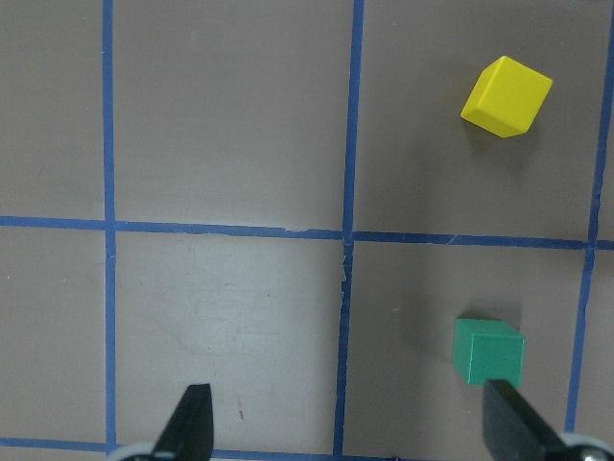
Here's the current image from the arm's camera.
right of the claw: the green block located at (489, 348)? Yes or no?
yes
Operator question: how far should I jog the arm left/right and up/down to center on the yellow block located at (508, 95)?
Just 0.156 meters right and 0.148 meters up.
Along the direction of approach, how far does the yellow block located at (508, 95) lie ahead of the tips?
0.239 meters.
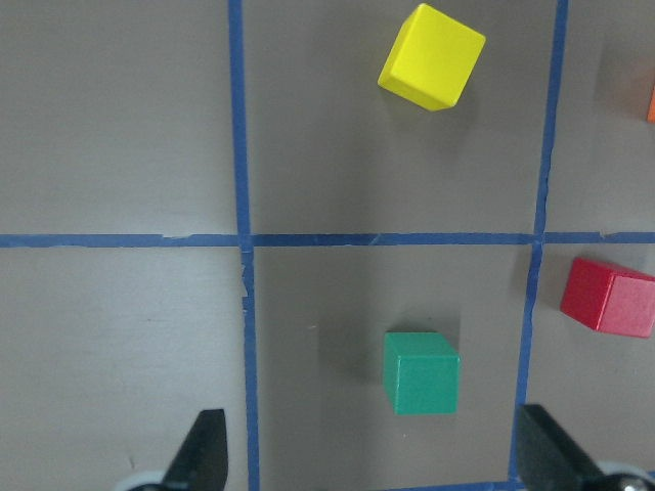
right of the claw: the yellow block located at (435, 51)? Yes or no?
yes
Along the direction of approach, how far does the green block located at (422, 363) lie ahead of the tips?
0.191 meters.
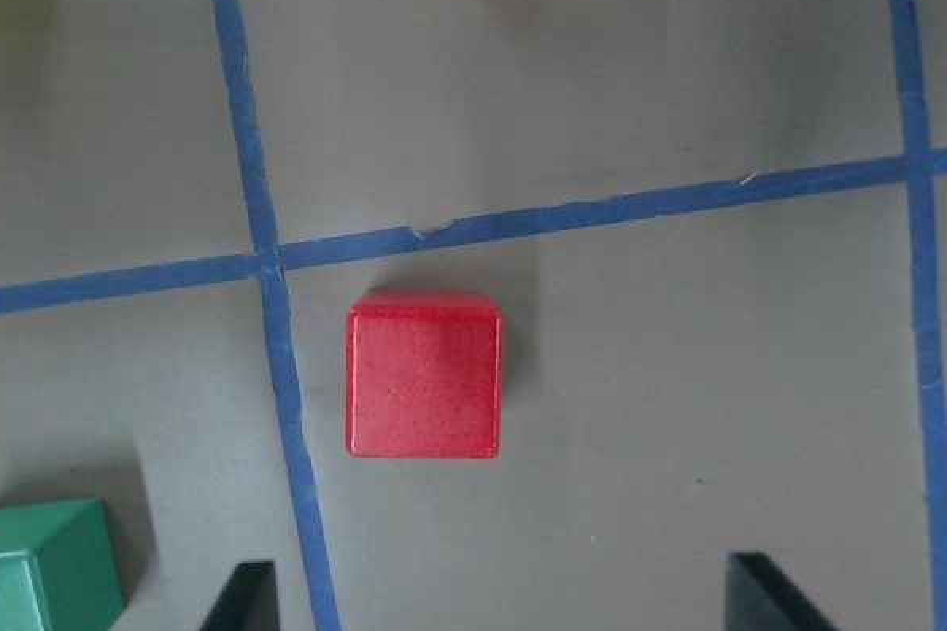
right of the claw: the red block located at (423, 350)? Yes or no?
no
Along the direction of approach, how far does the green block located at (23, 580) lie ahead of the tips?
0.075 meters.
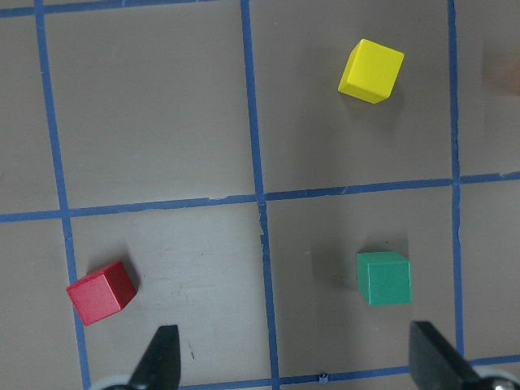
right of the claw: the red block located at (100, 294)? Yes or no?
no
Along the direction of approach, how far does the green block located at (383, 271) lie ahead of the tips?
0.258 meters.
